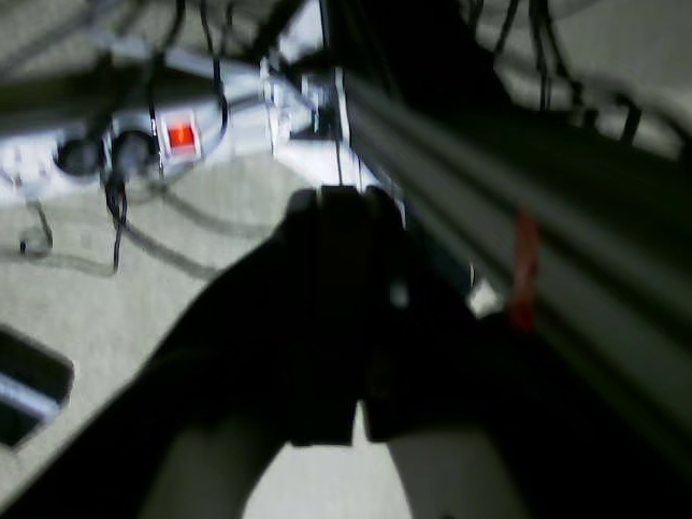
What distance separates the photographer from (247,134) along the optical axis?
49.9 centimetres

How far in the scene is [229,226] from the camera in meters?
0.619

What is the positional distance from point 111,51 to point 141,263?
0.724 feet

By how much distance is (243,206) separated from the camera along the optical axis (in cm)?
60.9

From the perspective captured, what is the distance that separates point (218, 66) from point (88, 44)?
12.9 cm

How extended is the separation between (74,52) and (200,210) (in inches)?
7.35

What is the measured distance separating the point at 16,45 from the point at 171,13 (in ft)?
0.474

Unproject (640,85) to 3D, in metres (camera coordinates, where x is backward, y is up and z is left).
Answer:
(-0.656, 0.196, -0.331)

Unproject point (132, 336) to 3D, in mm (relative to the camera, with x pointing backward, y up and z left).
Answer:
(-655, -87, 240)

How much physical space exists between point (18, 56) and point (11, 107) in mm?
66

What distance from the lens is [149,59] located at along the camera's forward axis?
0.495 m

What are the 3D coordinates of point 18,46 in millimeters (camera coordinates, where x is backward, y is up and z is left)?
(-511, 191, 294)

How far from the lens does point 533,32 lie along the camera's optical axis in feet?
1.983

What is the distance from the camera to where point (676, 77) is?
660 mm

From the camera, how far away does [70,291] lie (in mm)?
618

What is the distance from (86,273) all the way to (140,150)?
197 mm

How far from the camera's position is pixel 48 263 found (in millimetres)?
597

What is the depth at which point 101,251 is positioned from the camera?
60.2cm
